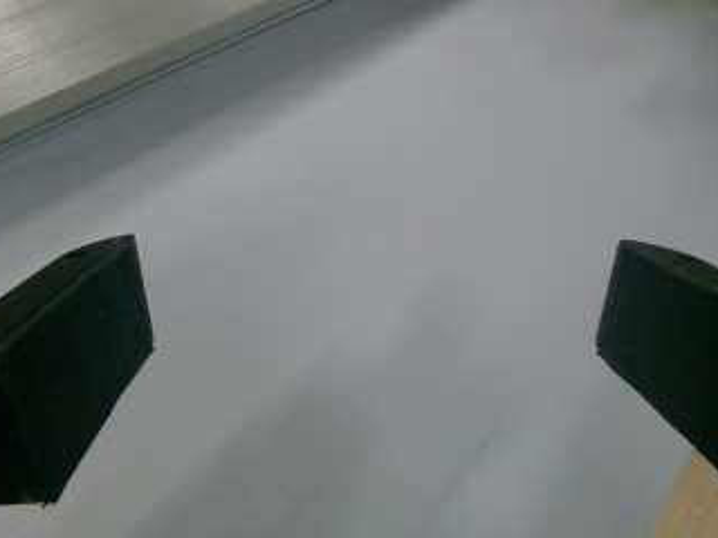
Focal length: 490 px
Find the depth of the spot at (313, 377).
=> around 14.9 centimetres
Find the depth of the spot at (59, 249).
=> around 16.8 centimetres
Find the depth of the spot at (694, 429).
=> around 7.7 centimetres
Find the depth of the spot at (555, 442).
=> around 14.4 centimetres
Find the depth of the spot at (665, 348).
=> around 8.1 centimetres
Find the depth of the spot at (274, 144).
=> around 20.7 centimetres
